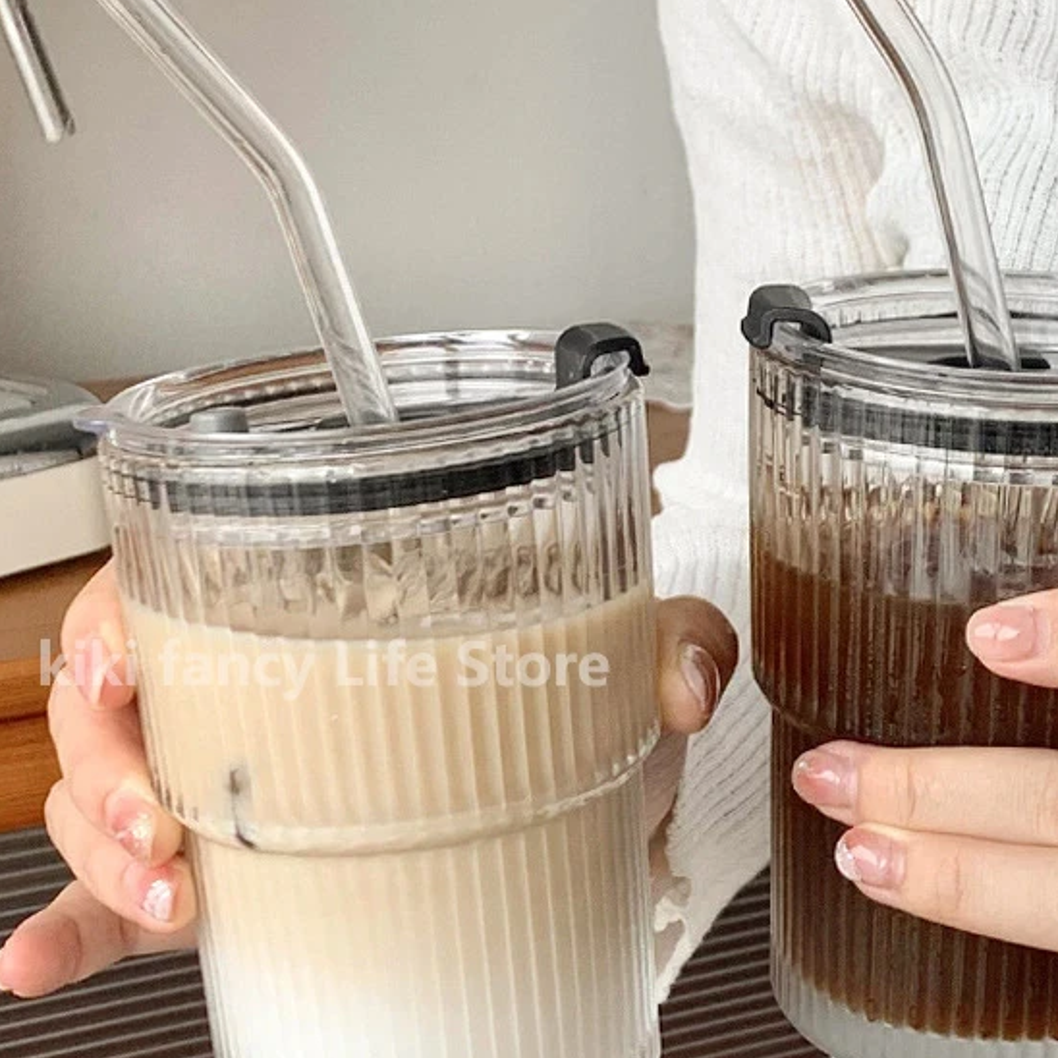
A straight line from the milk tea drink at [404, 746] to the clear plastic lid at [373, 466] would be 48 mm long.
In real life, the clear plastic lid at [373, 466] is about 85 mm long.
